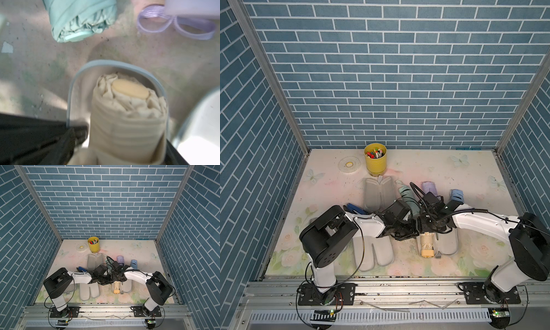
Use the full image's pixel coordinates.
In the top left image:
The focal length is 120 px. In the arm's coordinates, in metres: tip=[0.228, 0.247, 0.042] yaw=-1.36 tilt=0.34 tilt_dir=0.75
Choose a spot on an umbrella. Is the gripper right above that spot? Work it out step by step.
Umbrella: pixel (129, 120)
Spot straight below the gripper: (116, 111)
Gap right in the picture ≈ 0.015 m
Gap up in the picture ≈ 0.030 m (measured parallel to the ground, though from here the point appears below the landing spot)
Picture right, in the arm's axes = (cos(yaw), sin(yaw)) = (cos(-1.36), sin(-1.36)) = (0.209, -0.978)
Picture up, in the arm's axes = (-sin(yaw), cos(yaw)) = (0.978, 0.209)
Move = gap right × picture right + gap up × picture up = 0.015 × (0.209, -0.978) + 0.030 × (0.978, 0.209) = (0.032, -0.008) m
Target = tip + move = (0.228, 0.247) + (0.032, -0.008) = (0.260, 0.239) m
Length of the move = √(0.032² + (-0.008)²) = 0.033 m
Lined up (within 0.02 m)? 0.033 ≥ 0.02, so no
